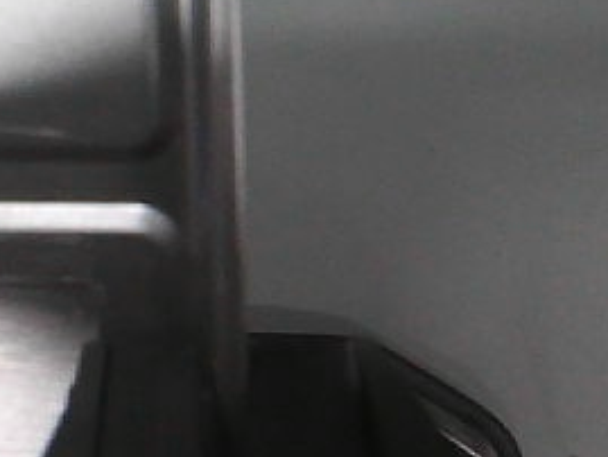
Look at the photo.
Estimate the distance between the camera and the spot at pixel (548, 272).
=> About 102.6 centimetres.
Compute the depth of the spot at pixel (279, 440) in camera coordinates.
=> About 10.2 centimetres.
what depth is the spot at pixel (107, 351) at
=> About 11.0 centimetres.
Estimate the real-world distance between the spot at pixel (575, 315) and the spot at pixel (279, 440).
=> About 96.1 centimetres.
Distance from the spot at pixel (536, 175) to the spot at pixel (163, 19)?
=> About 91.6 centimetres.
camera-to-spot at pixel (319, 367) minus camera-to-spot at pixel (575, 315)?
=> About -91.9 centimetres.
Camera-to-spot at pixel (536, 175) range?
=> About 101.2 centimetres.
